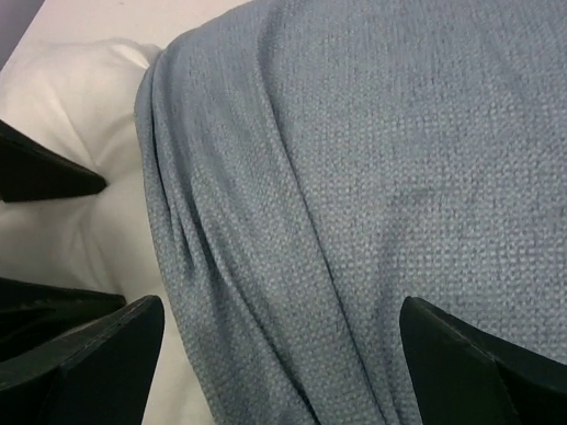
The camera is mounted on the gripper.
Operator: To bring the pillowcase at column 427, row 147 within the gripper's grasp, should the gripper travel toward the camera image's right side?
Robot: yes
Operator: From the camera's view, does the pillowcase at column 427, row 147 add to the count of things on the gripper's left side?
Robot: no
